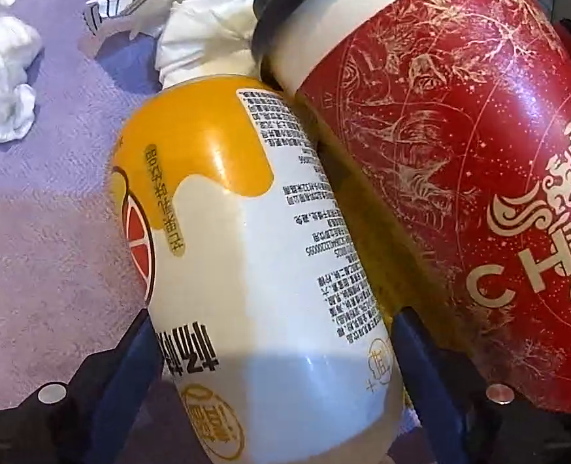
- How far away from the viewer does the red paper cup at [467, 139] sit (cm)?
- 7.5 centimeters.
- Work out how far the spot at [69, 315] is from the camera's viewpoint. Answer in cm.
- 11.3 centimeters.
